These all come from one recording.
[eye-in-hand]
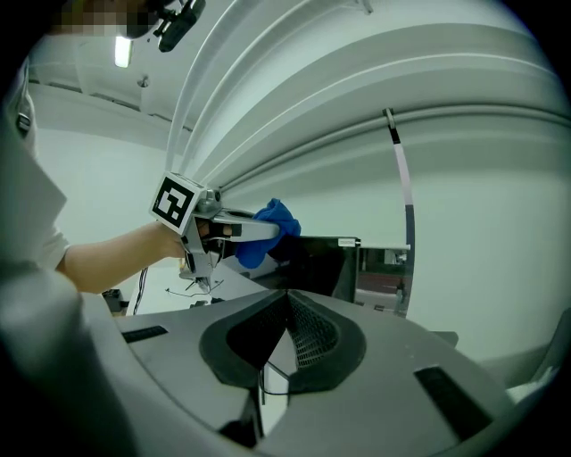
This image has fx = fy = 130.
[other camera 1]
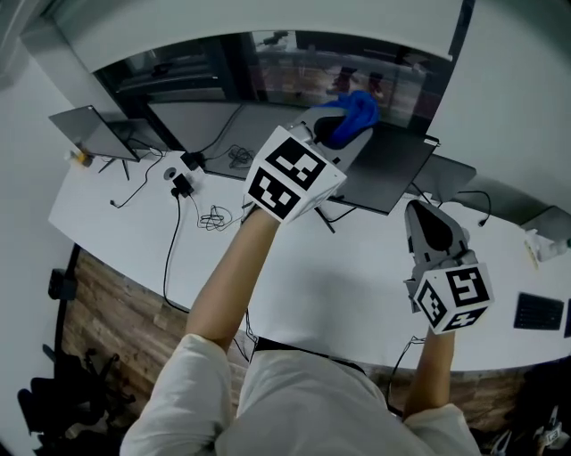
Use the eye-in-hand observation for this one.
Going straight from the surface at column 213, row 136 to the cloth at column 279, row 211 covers 59.0 inches.
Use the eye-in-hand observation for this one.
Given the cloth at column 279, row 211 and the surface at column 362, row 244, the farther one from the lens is the surface at column 362, row 244.
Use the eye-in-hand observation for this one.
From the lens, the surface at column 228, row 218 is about 7.3 inches away.
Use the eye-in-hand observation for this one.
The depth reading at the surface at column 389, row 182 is 18.5 inches.
